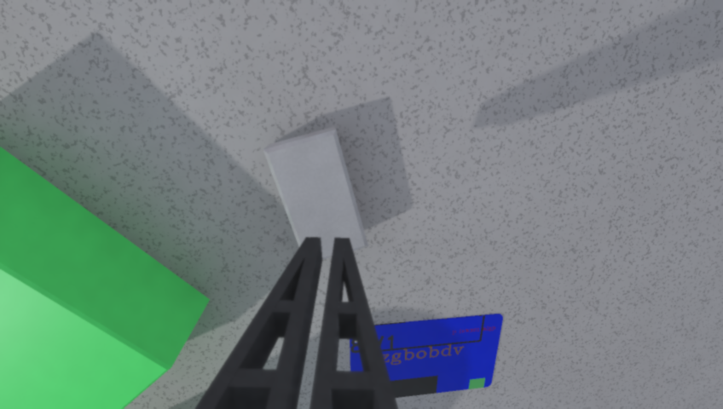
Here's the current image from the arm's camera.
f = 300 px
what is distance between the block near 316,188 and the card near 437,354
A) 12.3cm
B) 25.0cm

A) 12.3cm

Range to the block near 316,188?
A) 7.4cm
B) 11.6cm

B) 11.6cm

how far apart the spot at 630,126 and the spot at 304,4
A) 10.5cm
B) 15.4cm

B) 15.4cm

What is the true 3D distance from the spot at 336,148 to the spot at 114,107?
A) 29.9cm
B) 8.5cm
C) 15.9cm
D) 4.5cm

B) 8.5cm

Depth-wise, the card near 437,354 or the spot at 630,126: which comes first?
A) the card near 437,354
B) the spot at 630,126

B) the spot at 630,126

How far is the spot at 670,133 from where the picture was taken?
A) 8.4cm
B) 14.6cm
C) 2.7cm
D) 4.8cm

B) 14.6cm

